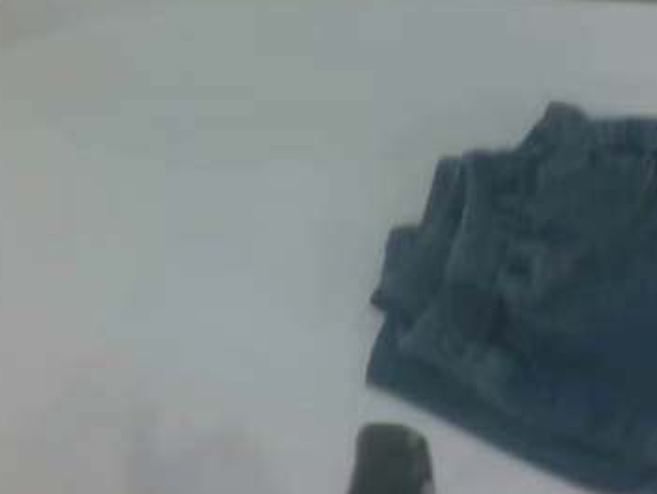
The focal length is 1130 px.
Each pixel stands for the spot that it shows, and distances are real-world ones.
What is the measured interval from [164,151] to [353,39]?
0.603 feet

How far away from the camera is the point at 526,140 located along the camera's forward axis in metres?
0.764

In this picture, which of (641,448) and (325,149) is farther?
(325,149)

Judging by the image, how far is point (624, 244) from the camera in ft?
2.282

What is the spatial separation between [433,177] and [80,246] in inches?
12.14

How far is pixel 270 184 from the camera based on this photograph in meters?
0.874

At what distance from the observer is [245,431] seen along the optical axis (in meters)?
0.778

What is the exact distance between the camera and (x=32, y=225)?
3.169 feet

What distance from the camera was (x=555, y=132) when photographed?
2.479ft

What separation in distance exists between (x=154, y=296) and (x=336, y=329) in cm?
16.4

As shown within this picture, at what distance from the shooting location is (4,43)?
1.108m

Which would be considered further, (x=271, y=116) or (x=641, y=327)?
(x=271, y=116)

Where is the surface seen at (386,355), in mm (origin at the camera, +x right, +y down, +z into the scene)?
(38, 71, 747)

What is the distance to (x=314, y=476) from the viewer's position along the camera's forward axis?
739mm

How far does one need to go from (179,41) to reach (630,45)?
40.3 centimetres

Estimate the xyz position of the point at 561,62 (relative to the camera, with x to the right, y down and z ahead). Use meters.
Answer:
(0.168, -0.134, 0.818)

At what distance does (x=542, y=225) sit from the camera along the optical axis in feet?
2.367

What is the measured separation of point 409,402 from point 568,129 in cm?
20.9

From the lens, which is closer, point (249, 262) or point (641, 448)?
point (641, 448)

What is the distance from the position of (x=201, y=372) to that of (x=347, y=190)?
0.563ft

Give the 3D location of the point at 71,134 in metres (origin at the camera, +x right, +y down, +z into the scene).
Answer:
(-0.230, -0.101, 1.002)
